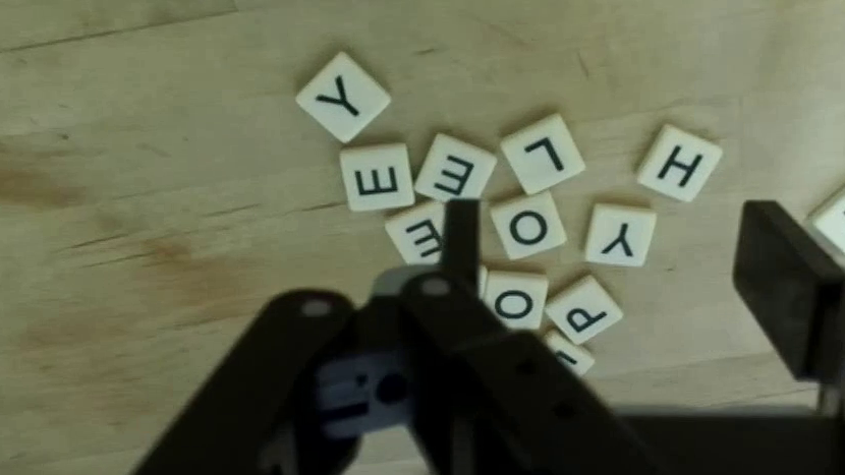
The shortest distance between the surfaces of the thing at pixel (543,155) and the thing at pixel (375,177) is 2.7cm.
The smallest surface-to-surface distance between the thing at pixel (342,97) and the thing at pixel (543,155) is 3.4cm.
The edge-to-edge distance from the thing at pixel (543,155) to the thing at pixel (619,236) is 1.5cm.
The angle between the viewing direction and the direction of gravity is 31°.
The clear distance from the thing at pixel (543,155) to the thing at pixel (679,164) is 1.7cm.
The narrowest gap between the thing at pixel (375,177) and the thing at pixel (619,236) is 5.4cm.
